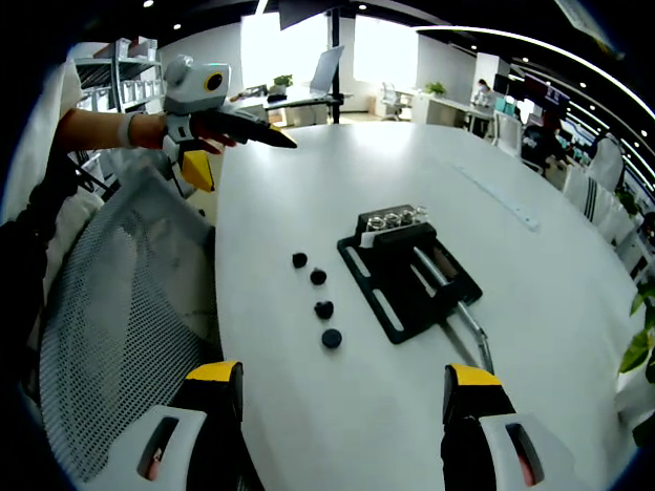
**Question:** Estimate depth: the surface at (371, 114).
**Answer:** 4301 millimetres

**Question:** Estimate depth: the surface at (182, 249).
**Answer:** 265 millimetres

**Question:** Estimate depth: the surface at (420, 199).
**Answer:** 374 millimetres

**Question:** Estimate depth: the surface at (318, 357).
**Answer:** 188 millimetres

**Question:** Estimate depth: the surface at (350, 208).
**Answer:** 353 millimetres

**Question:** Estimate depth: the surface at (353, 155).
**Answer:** 518 millimetres

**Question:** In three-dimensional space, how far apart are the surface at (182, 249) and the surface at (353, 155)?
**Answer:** 430 millimetres

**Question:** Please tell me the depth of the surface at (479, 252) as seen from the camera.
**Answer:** 280 millimetres

